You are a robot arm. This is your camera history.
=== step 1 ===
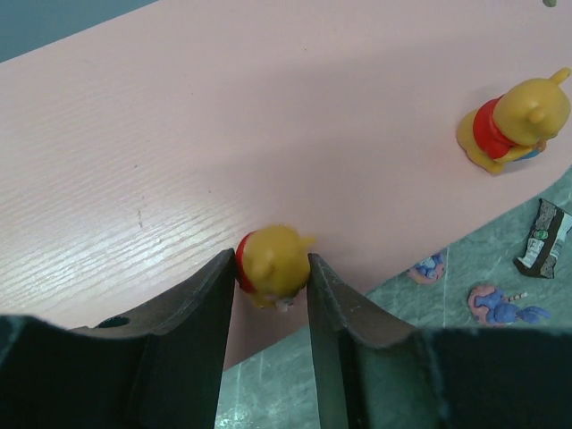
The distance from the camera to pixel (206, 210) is 0.162 m.
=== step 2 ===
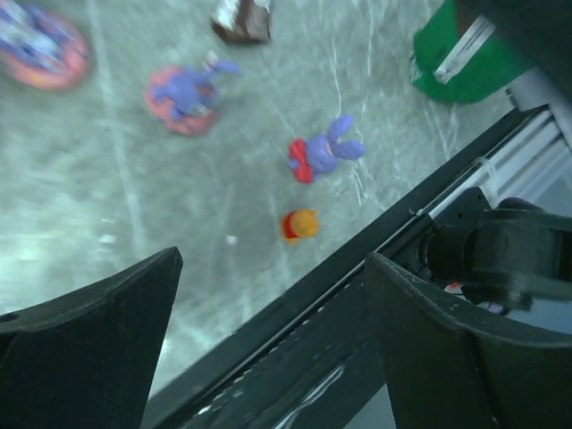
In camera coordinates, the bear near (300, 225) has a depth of 0.312 m.
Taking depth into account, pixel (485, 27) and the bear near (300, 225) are 0.254 m apart.
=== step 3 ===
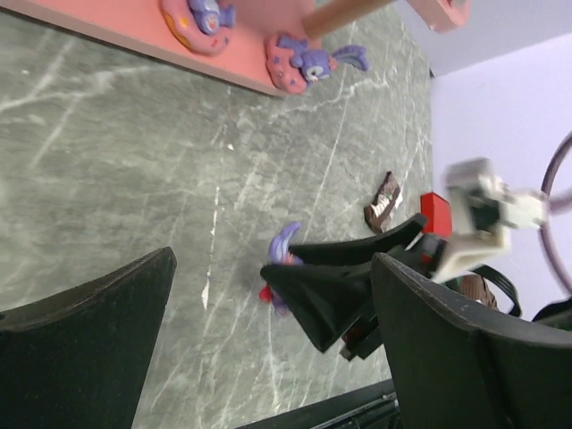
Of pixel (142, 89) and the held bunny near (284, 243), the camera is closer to pixel (142, 89).
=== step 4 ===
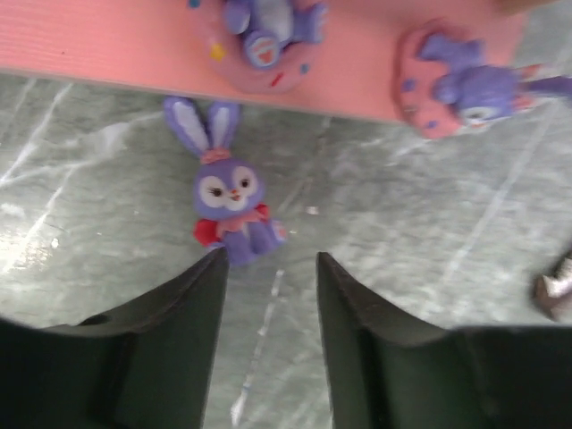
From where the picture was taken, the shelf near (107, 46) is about 0.140 m away.
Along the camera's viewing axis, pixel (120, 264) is 0.184 m out.
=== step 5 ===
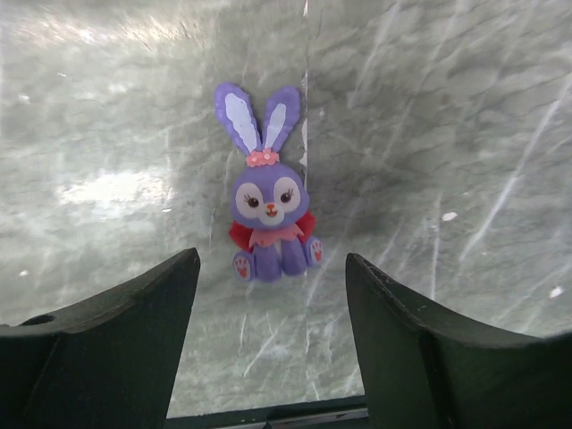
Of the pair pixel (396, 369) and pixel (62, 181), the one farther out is pixel (62, 181).
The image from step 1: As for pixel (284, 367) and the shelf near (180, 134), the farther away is pixel (284, 367).
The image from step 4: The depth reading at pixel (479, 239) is 0.299 m.
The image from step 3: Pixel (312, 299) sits 0.254 m from the camera.
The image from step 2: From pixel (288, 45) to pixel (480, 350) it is 0.368 m.
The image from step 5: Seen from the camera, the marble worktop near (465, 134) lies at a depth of 0.184 m.
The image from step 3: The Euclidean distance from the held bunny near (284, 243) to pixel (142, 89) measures 0.171 m.
